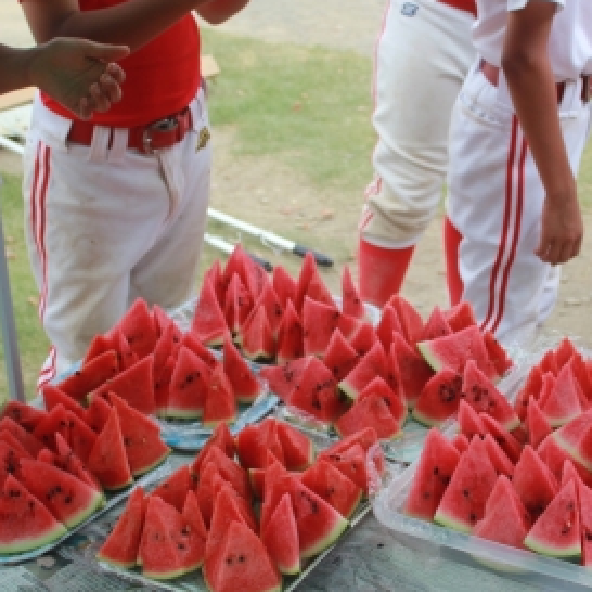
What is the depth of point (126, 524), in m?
1.808
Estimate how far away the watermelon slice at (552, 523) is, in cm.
180.6
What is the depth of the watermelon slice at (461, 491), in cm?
189.6
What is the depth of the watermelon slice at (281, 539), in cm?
177.9
